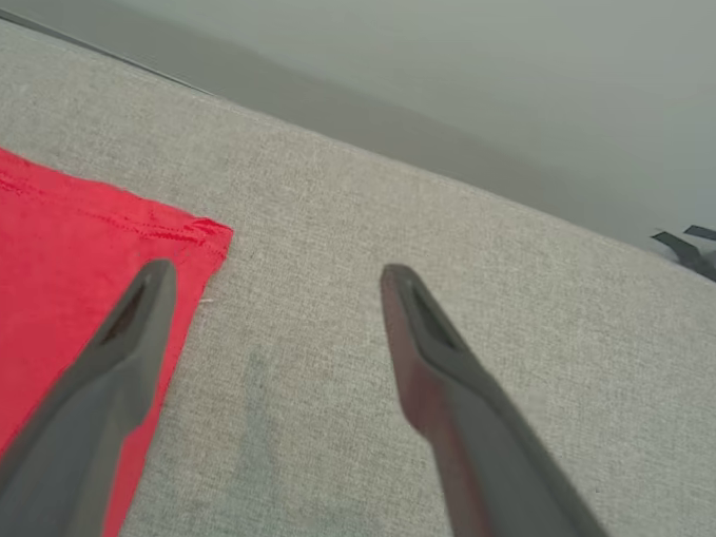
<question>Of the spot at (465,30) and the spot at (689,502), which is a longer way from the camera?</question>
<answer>the spot at (465,30)</answer>
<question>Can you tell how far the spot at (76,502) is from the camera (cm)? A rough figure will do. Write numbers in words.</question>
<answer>six centimetres</answer>
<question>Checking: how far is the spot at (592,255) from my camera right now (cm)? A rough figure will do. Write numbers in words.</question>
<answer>thirty-five centimetres</answer>
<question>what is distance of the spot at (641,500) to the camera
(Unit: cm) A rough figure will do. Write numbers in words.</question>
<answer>thirty centimetres</answer>
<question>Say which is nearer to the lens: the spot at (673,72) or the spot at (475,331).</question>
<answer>the spot at (475,331)</answer>
